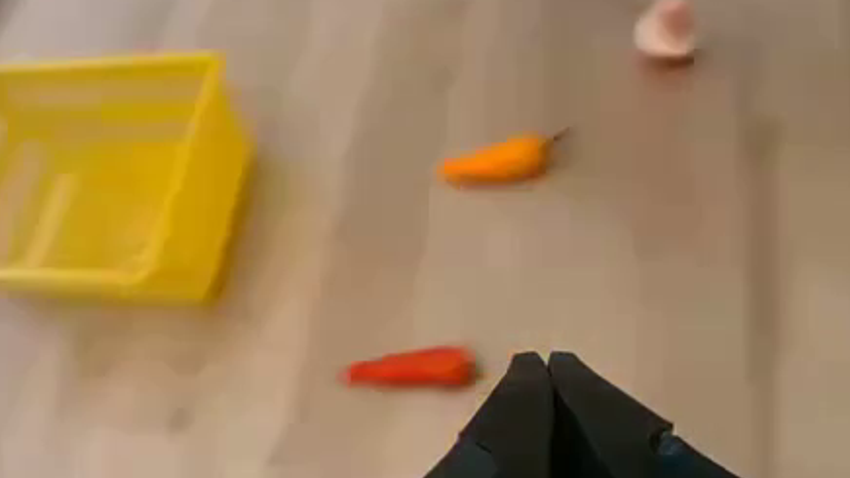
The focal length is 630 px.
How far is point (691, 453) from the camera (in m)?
0.07
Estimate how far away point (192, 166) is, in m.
0.26
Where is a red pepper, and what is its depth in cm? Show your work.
Pixel: (429, 365)
Endpoints: (351, 366), (474, 366)
Size in pixels = 474 - 351 = 123 px
True size ≈ 5.2 cm
Distance = focal length * true size / size in pixels = 630 * 5.2 / 123 = 26.6 cm
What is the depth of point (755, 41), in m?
0.30
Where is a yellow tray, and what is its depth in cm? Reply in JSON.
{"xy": [67, 188], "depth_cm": 34.3}
